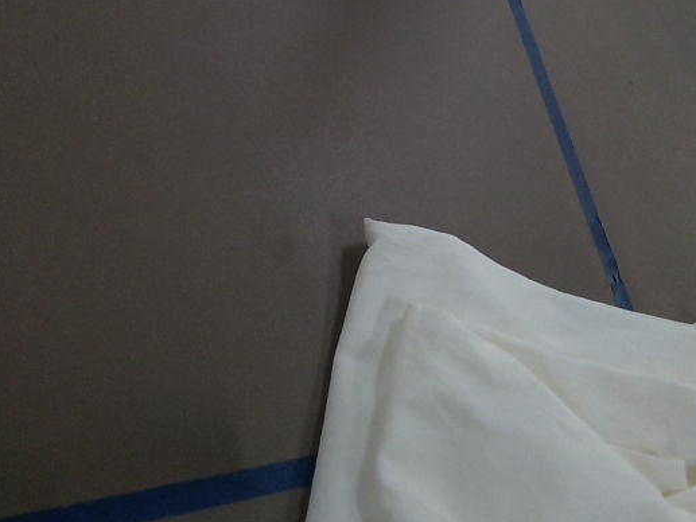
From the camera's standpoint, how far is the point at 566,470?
0.25 m

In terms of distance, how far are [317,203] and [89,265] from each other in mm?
96

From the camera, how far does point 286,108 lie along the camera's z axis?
0.943 feet

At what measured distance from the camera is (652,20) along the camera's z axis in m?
0.44

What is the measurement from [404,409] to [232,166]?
0.12 meters

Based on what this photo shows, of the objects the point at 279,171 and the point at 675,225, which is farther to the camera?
the point at 675,225

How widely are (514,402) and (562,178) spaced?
0.14 metres

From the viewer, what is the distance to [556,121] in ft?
1.17

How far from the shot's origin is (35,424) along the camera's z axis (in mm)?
204

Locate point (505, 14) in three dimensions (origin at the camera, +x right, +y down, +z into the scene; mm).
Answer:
(96, -150, 375)

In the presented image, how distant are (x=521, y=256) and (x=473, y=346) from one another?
0.239ft

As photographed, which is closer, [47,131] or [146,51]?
[47,131]

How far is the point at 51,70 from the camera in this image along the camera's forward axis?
0.25 metres

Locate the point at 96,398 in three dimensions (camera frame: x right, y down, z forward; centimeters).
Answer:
(-8.5, 4.6, 21.4)

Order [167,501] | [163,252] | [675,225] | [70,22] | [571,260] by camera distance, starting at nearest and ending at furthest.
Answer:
[167,501] → [163,252] → [70,22] → [571,260] → [675,225]

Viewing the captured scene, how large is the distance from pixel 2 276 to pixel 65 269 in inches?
0.78

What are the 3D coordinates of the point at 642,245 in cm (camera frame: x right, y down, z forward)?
(16.4, -0.9, 34.5)

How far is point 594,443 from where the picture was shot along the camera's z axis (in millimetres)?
260

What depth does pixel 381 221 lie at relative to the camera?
284 mm

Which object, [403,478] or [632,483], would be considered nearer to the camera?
[403,478]

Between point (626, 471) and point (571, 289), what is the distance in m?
0.09

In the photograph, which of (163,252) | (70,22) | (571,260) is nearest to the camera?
(163,252)

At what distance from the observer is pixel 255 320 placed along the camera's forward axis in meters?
0.24
